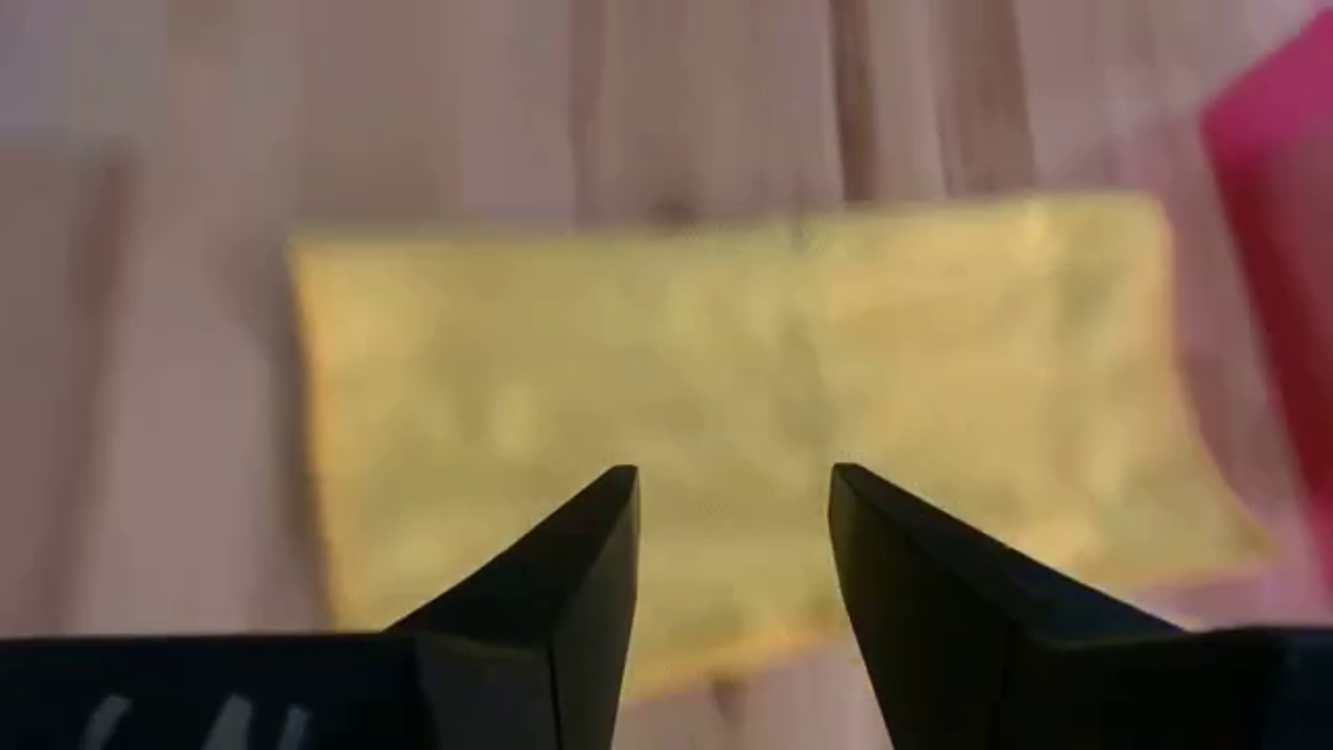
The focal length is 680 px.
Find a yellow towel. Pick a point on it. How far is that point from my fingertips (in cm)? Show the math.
Where the fingertips would meet: at (736, 493), depth ≈ 10.9 cm
Yellow towel: at (927, 342), depth ≈ 24.1 cm
Forward = object depth − fingertip depth = 24.1 − 10.9 = 13.2 cm
Right of the fingertips ≈ 8.2 cm
Down from the fingertips ≈ -3.1 cm
Total distance = √(forward² + right² + down²) = √(13.2² + 8.2² + (-3.1)²) = 15.8 cm
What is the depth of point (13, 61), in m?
0.187
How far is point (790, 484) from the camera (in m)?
0.216
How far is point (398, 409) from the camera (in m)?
0.193
